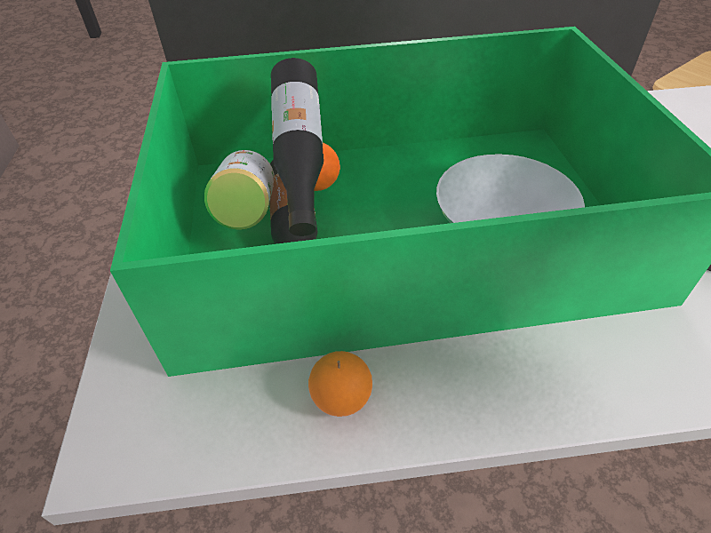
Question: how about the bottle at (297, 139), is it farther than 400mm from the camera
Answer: Yep

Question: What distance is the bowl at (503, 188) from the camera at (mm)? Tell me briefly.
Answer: The bowl at (503, 188) lies at roughly 741mm from the camera.

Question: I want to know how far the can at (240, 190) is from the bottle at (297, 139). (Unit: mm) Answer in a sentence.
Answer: The bottle at (297, 139) lies at a distance from the can at (240, 190) of about 88mm.

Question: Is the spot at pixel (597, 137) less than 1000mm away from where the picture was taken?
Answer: Yep

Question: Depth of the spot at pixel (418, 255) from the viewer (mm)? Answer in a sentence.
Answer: The distance between the camera and the spot at pixel (418, 255) comes out to 475mm.

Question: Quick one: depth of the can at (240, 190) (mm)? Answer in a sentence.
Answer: Seen from the camera, the can at (240, 190) lies at a depth of 585mm.

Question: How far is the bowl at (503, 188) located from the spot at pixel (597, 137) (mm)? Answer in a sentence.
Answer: As the crow flies, the bowl at (503, 188) to the spot at pixel (597, 137) is 146mm.

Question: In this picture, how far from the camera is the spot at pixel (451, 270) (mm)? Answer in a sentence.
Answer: Relative to the camera, the spot at pixel (451, 270) sits at a depth of 498mm.

